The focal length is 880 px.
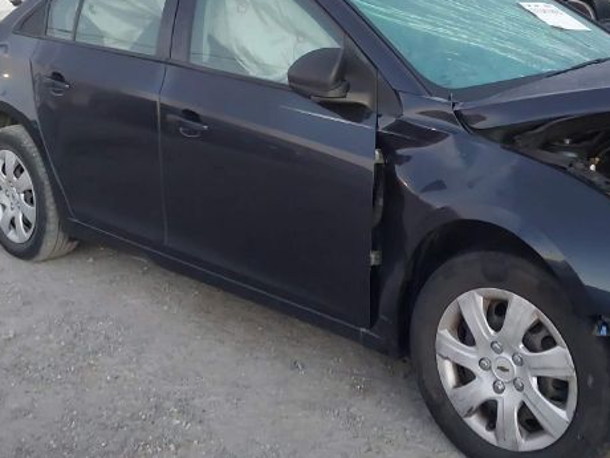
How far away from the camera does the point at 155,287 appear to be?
4.52 m

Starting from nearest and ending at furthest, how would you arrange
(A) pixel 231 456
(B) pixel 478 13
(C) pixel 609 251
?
(C) pixel 609 251
(A) pixel 231 456
(B) pixel 478 13

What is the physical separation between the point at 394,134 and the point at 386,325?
679mm

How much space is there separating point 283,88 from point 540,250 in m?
1.23

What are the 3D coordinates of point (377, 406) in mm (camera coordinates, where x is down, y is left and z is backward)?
(673, -276, -3364)

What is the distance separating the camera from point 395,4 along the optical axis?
11.3 ft

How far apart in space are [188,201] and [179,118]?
35 cm

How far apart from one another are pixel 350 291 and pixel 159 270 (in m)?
1.83

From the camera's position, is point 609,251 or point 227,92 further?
point 227,92

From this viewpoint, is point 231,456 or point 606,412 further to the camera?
point 231,456

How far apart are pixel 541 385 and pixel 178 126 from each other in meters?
1.80

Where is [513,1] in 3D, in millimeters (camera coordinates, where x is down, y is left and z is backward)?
(-1037, -955, -3931)

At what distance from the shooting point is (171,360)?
3.77 metres

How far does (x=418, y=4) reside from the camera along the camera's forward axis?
11.6 feet

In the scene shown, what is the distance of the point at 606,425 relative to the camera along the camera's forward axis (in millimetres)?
2599

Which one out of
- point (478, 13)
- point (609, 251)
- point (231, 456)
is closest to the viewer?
point (609, 251)

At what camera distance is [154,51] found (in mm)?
3855

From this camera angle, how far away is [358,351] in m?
3.81

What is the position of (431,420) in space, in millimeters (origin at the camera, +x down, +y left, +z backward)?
(703, -468, -3262)

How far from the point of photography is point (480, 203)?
2.74m

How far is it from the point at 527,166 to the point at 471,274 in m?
0.38

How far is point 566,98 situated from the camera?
2.66m
